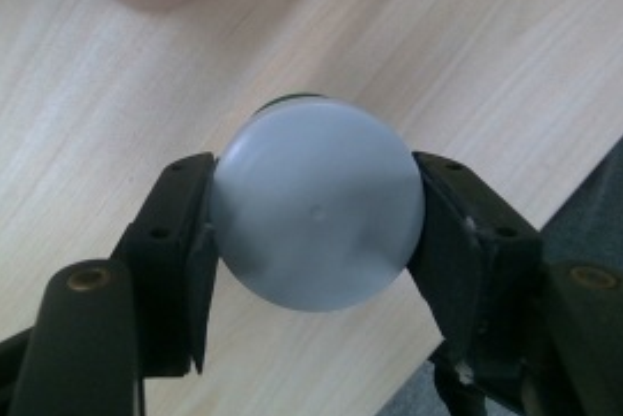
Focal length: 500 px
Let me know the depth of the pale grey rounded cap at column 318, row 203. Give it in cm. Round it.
That's 9cm.

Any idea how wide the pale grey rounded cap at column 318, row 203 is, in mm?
Somewhere near 40mm.

